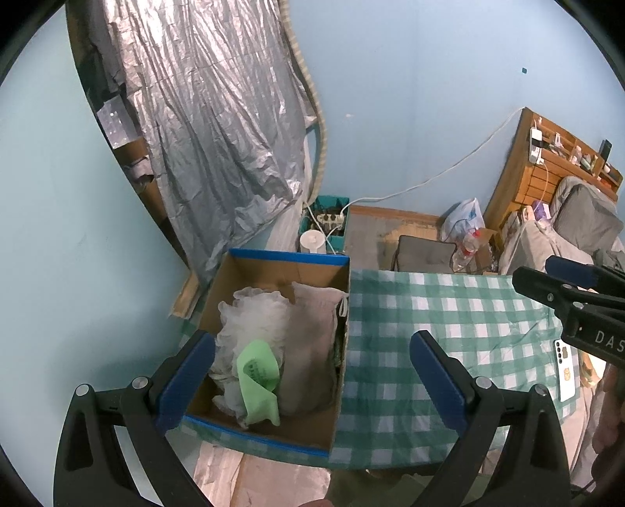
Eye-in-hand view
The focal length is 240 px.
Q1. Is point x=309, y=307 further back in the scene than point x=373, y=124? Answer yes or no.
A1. No

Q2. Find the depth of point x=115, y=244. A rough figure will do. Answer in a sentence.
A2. The camera depth at point x=115, y=244 is 11 in.

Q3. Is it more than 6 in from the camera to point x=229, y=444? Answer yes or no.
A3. Yes

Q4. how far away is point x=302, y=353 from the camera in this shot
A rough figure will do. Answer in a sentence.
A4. The camera sees point x=302, y=353 at a depth of 12 in.

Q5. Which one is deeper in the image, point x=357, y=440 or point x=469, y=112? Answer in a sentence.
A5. In this photo, of point x=469, y=112 and point x=357, y=440, the more distant one is point x=469, y=112.

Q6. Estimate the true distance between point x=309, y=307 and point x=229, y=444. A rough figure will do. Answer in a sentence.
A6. Taking depth into account, point x=309, y=307 and point x=229, y=444 are 11 in apart.

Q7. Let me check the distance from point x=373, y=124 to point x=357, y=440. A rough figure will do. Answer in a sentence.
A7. distance from point x=373, y=124 to point x=357, y=440 is roughly 50 in

